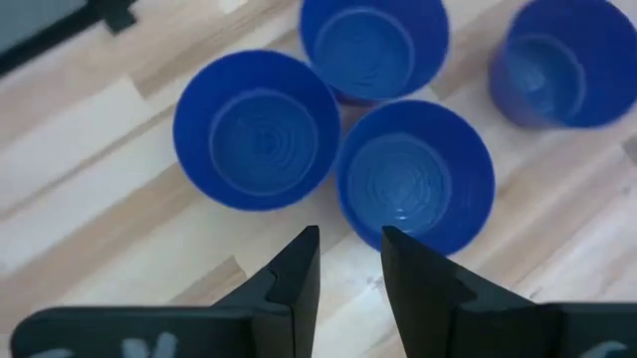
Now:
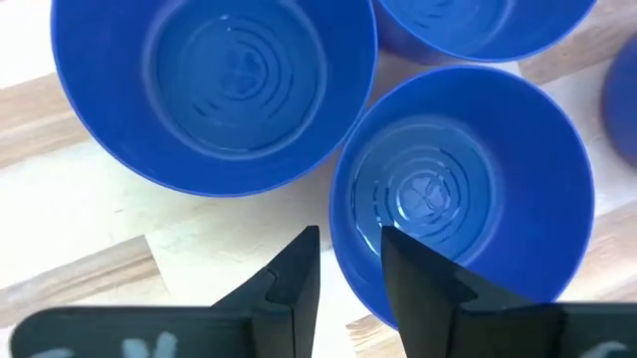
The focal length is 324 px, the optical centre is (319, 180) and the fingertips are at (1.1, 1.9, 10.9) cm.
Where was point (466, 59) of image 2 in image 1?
[390, 99]
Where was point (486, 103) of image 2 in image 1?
[414, 118]
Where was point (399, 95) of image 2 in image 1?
[358, 129]
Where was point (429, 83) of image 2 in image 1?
[373, 117]
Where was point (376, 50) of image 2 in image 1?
[337, 107]
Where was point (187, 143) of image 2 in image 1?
[243, 191]
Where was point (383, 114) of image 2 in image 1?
[355, 141]
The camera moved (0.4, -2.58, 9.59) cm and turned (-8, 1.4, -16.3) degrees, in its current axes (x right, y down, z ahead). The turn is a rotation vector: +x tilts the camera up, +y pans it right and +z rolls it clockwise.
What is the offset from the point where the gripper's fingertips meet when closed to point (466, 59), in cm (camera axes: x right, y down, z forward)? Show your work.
In image 1: (390, 99)
Lens distortion: small
Corrected for the turn = (390, 99) rotated by (8, -1.4, 16.3) degrees = (412, 74)
Shift in x = 412 - 466 = -54 px
Pixels from centre = 412 - 319 = 93 px
Depth = (focal length * move right - pixels from centre * move ahead) / shift = (324 * 0.4 - 93 * 9.59) / (-54) = (129.6 - 891.87) / (-54) = -762.27 / (-54) = 14.1 cm
Right of the camera ~ 6.5 cm
Down from the camera ~ -5.4 cm
From the fingertips = (right, down, depth) - fingertips = (6.5, -5.4, 14.1) - (1.1, 1.9, 10.9) = (5.4, -7.3, 3.2) cm
Would the fingertips close on that exact spot? no
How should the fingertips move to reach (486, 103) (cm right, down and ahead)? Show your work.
In image 1: (414, 118)
Lens distortion: small
Corrected for the turn = (414, 118) rotated by (8, -1.4, 16.3) degrees = (429, 100)
Shift in x = 429 - 486 = -57 px
Pixels from centre = 429 - 319 = 110 px
Depth = (focal length * move right - pixels from centre * move ahead) / shift = (324 * 0.4 - 110 * 9.59) / (-57) = (129.6 - 1054.9) / (-57) = -925.3 / (-57) = 16.2 cm
Right of the camera = (x - centre x) * depth / focal length = (486 - 319) * 16.2 / 324 = 8.3 cm
Down from the camera = (y - centre y) * depth / focal length = (103 - 180) * 16.2 / 324 = -3.8 cm
From the fingertips = (right, down, depth) - fingertips = (8.3, -3.8, 16.2) - (1.1, 1.9, 10.9) = (7.2, -5.7, 5.3) cm
Would the fingertips close on that exact spot? no
